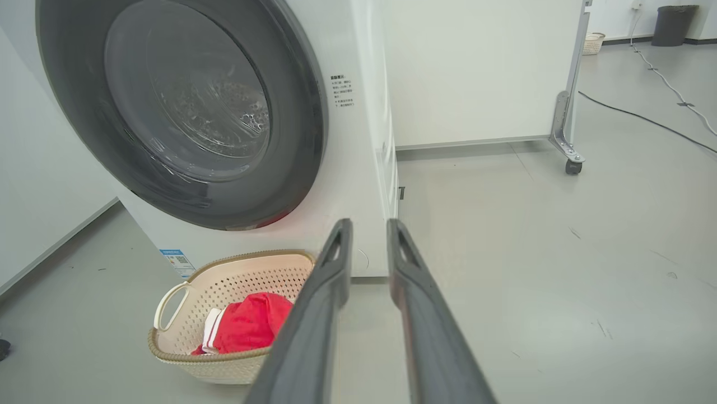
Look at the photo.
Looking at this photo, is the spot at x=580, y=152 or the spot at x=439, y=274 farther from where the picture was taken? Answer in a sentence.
In terms of distance to the camera, between the spot at x=580, y=152 and the spot at x=439, y=274 the larger belongs to the spot at x=580, y=152.
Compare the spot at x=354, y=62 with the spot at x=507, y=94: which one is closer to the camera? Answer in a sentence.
Between the spot at x=354, y=62 and the spot at x=507, y=94, the one closer to the camera is the spot at x=354, y=62.
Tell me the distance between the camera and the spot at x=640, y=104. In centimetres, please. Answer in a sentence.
The depth of the spot at x=640, y=104 is 125.5 cm.
